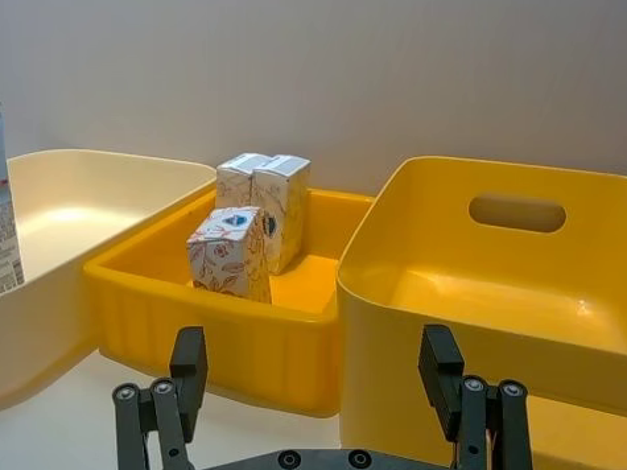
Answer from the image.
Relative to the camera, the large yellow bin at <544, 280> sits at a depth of 48.4 centimeters.
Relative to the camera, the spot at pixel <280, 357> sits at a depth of 31.5 centimeters.
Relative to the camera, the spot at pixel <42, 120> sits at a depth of 62.0 centimeters.
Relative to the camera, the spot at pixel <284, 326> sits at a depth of 30.0 centimeters.
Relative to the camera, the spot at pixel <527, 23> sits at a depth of 43.3 centimeters.
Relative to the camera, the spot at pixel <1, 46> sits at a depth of 59.9 centimeters.
